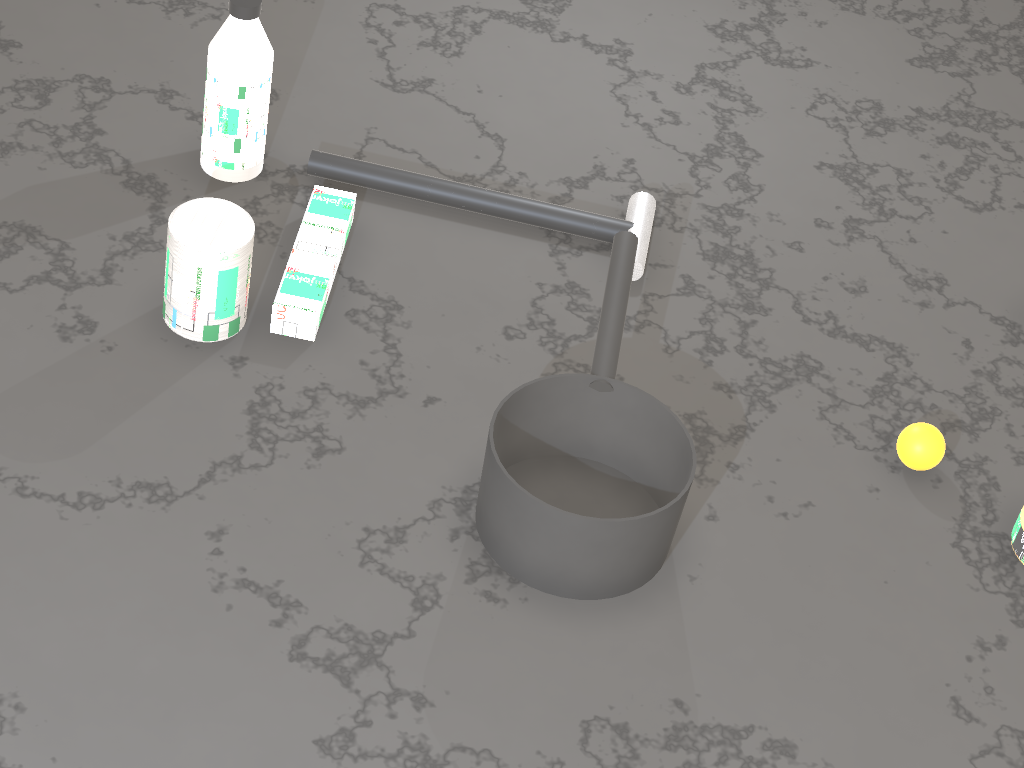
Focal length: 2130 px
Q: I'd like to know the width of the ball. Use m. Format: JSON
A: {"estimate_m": 0.04}
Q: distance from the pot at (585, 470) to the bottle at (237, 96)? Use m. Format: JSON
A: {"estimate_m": 0.49}
